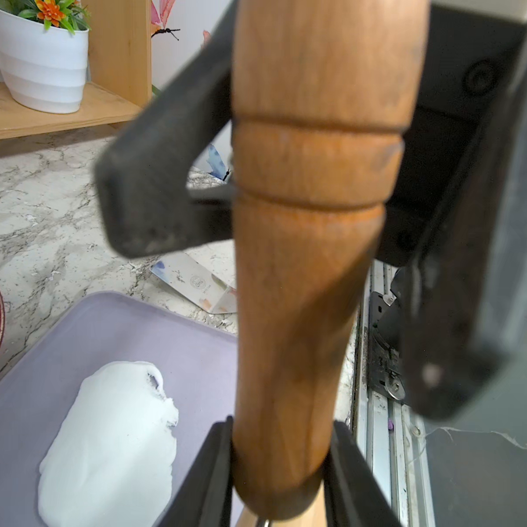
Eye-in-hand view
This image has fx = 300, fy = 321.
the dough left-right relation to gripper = left
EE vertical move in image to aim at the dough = down
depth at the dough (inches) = 10
